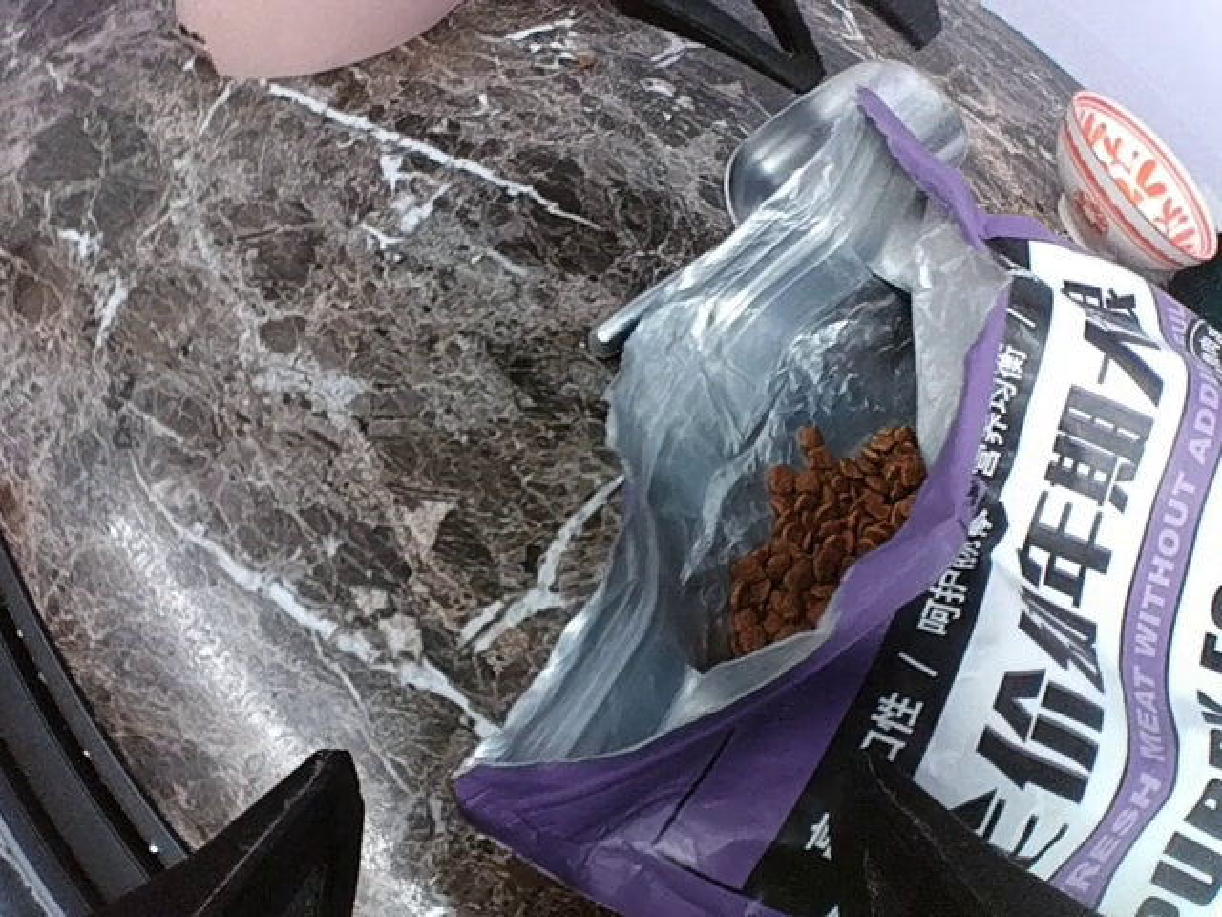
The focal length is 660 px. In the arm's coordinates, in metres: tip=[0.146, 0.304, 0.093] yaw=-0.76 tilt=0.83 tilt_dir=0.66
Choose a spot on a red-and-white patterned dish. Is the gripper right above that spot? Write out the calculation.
Red-and-white patterned dish: at (1135, 209)
Spot straight below the gripper: (589, 787)
Gap right in the image ≈ 0.262 m
Gap up in the image ≈ 0.203 m
Image right, in the arm's axes = (cos(yaw), sin(yaw)) = (cos(-0.76), sin(-0.76)) = (0.725, -0.689)
Image up, in the arm's axes = (-sin(yaw), cos(yaw)) = (0.689, 0.725)
Move = gap right · image right + gap up · image up = 0.262 · (0.725, -0.689) + 0.203 · (0.689, 0.725) = (0.330, -0.033) m
Goal = tip + move = (0.146, 0.304) + (0.330, -0.033) = (0.476, 0.271) m
Distance to move = √(0.330² + (-0.033)²) = 0.332 m
Lined up (within 0.02 m)? 0.332 ≥ 0.02, so no
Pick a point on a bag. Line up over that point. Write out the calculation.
Bag: at (1020, 650)
Spot straight below the gripper: (589, 787)
Gap right in the image ≈ 0.092 m
Gap up in the image ≈ 0.018 m
Image right, in the arm's axes = (cos(yaw), sin(yaw)) = (cos(-0.76), sin(-0.76)) = (0.725, -0.689)
Image up, in the arm's axes = (-sin(yaw), cos(yaw)) = (0.689, 0.725)
Move = gap right · image right + gap up · image up = 0.092 · (0.725, -0.689) + 0.018 · (0.689, 0.725) = (0.079, -0.050) m
Goal = tip + move = (0.146, 0.304) + (0.079, -0.050) = (0.225, 0.254) m
Distance to move = √(0.079² + (-0.050)²) = 0.093 m
Lined up already (within 0.02 m)? 0.093 ≥ 0.02, so no
